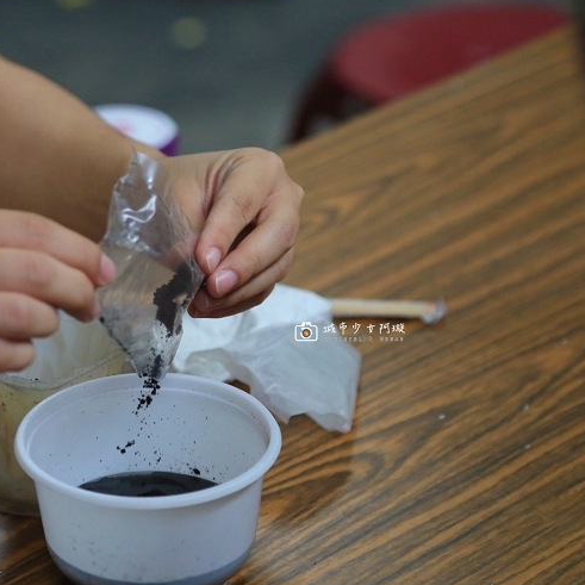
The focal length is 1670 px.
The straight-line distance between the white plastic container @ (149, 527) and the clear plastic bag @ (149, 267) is 13.2 cm.
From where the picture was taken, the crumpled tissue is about 85.7 cm away.
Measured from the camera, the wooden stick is 93.5 cm away.
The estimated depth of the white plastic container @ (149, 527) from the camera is 68.5 cm.
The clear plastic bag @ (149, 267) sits 76.0 cm from the camera.
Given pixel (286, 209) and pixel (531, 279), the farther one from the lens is pixel (531, 279).
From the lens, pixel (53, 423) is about 74.8 cm away.
